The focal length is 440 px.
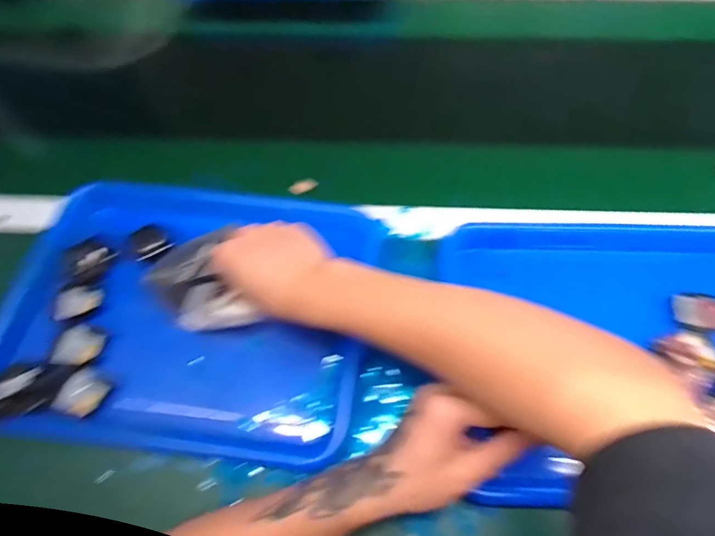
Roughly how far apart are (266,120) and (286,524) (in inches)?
36.87

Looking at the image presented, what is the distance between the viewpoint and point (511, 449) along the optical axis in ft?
0.967

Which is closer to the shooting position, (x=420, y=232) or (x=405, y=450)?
(x=405, y=450)

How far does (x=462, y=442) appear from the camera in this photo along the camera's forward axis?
0.956 feet

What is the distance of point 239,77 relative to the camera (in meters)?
0.917

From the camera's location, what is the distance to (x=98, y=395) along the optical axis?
415 millimetres

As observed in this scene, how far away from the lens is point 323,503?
29.9cm

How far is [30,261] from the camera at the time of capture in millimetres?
489

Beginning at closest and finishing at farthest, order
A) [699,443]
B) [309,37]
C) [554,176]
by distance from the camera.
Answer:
1. [699,443]
2. [554,176]
3. [309,37]

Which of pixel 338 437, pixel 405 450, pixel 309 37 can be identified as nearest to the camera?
pixel 405 450

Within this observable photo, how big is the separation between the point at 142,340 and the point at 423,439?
28.5cm

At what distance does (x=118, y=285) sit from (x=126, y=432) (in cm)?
14.6

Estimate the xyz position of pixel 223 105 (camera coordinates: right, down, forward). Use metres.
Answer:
(-0.275, -0.340, 0.949)

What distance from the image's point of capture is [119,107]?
1.004 meters

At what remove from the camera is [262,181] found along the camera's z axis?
62.3 centimetres

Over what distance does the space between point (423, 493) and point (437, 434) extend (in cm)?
4.2

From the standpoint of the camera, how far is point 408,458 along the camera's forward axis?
29.2 cm

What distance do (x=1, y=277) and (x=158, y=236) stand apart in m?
0.228

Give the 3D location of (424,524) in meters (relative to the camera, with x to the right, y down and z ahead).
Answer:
(0.055, 0.205, 0.344)

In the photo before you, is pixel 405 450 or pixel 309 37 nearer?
pixel 405 450

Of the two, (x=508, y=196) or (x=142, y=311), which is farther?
(x=508, y=196)

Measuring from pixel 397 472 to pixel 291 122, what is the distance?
0.989 m

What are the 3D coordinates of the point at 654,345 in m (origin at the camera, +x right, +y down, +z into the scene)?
(0.267, 0.070, 0.367)
